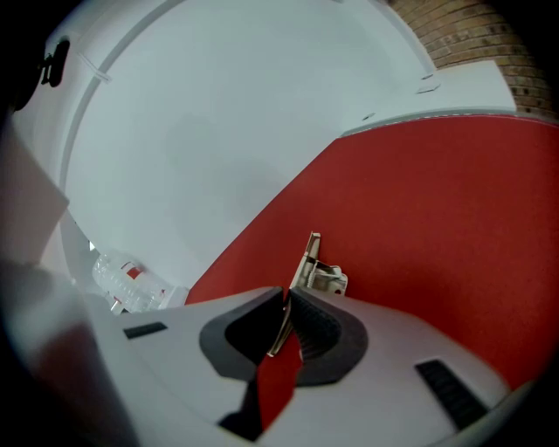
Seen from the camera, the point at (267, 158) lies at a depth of 51.0 cm.
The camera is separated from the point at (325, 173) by 36.1 cm.
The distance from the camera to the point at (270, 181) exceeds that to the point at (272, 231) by 19.0 cm.
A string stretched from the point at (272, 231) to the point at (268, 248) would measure 6.1 cm.
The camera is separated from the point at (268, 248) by 31.0 cm.
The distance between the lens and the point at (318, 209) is 26.7 cm.
